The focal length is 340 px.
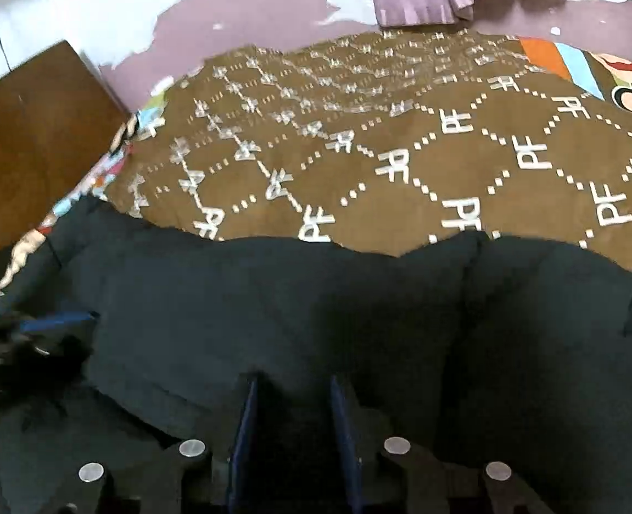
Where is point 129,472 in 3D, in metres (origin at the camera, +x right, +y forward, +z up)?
(-0.044, 0.059, -0.049)

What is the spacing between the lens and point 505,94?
219 millimetres

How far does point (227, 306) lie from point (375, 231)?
116 millimetres

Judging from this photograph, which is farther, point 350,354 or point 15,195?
point 15,195

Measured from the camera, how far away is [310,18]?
2.290ft

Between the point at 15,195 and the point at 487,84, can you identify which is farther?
the point at 15,195

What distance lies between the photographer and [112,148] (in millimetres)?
767

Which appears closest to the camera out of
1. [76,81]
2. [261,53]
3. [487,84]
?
[487,84]

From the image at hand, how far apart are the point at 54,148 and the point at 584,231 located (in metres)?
1.147

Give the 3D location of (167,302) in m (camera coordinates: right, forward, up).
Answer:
(-0.063, 0.134, -0.018)

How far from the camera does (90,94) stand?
33.38 inches

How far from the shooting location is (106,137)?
91.7 centimetres

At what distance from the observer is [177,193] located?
30.9cm

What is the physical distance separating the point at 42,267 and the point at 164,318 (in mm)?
181

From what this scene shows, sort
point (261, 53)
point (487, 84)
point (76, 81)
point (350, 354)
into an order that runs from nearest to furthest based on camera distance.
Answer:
point (350, 354) < point (487, 84) < point (261, 53) < point (76, 81)

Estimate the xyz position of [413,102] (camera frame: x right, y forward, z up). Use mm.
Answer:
(88, 275, 140)

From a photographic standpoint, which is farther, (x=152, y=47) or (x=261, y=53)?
(x=152, y=47)

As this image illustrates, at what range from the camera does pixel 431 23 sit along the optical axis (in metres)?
0.573

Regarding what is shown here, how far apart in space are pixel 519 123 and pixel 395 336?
19.1cm

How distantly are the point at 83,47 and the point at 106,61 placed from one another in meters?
0.133

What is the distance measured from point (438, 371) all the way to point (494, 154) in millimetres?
159

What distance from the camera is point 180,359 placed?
12.0 cm

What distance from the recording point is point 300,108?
0.428 metres
